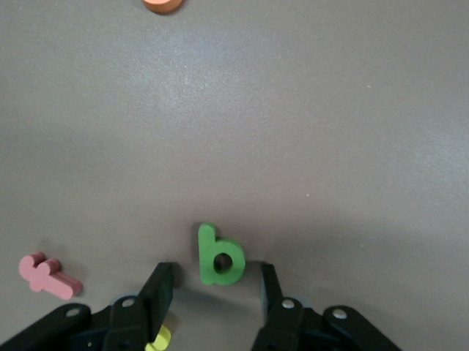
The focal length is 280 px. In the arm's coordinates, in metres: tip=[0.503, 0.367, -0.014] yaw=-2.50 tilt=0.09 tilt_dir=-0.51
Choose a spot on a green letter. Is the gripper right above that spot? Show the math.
Green letter: pixel (218, 257)
Going straight down, the gripper lands at: (217, 279)
Offset right in the picture: about 0.002 m
Offset up in the picture: about 0.015 m
Picture right, in the arm's axes = (cos(yaw), sin(yaw)) = (cos(-2.50), sin(-2.50)) = (-0.801, -0.598)
Picture up, in the arm's axes = (-sin(yaw), cos(yaw)) = (0.598, -0.801)
Move = offset right * picture right + offset up * picture up = 0.002 * (-0.801, -0.598) + 0.015 * (0.598, -0.801) = (0.007, -0.013) m
Goal = tip + move = (0.503, 0.367) + (0.007, -0.013) = (0.510, 0.354) m
Distance to move = sqrt(0.007^2 + (-0.013)^2) = 0.015 m
Lined up (within 0.02 m)? 0.015 < 0.02, so yes
